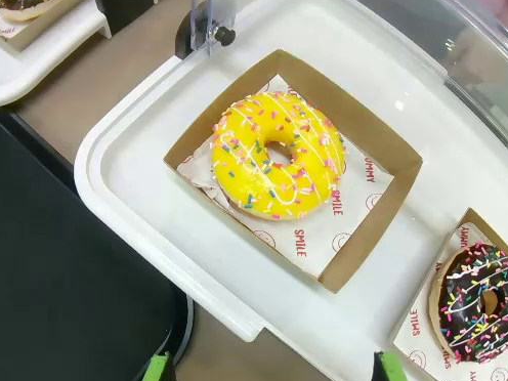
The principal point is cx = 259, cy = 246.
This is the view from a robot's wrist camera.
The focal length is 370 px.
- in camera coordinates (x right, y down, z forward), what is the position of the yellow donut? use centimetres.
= (0.9, -3.6, 23.3)
